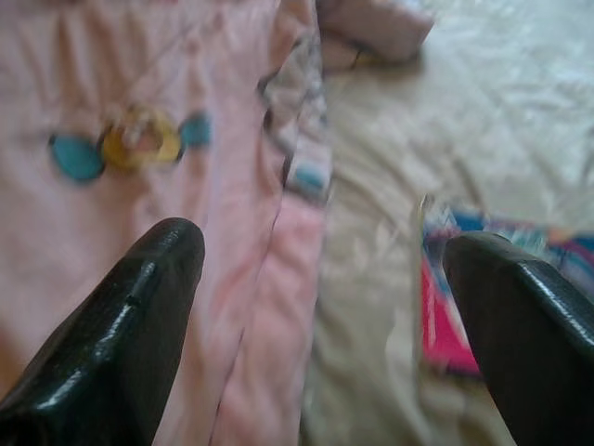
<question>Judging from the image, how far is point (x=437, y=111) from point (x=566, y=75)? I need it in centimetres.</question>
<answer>30.4</answer>
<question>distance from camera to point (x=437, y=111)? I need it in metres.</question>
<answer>0.469</answer>
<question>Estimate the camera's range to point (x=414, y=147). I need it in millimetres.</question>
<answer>415</answer>
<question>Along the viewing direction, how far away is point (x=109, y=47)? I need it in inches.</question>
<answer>13.7</answer>
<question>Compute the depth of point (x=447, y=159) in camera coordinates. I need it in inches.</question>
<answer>16.1</answer>
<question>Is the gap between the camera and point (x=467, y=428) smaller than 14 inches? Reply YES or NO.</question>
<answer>YES</answer>
